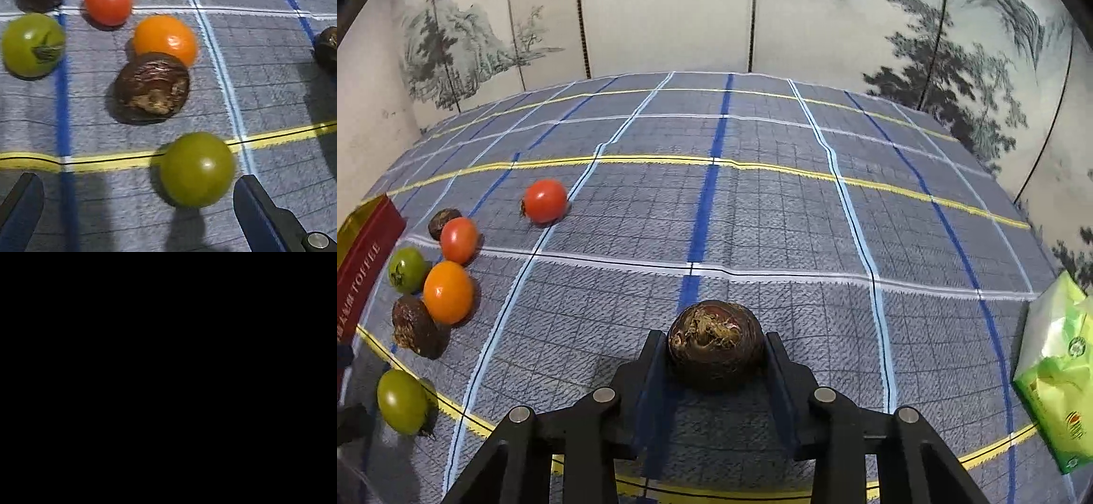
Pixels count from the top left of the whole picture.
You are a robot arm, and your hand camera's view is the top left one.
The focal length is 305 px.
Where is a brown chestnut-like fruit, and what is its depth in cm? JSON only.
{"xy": [151, 87], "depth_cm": 14.6}
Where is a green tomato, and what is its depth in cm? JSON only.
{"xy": [196, 170], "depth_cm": 12.9}
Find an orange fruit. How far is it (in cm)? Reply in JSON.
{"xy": [166, 38], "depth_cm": 16.5}
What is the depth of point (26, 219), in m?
0.091
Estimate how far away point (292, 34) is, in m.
0.228
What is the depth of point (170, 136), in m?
0.169
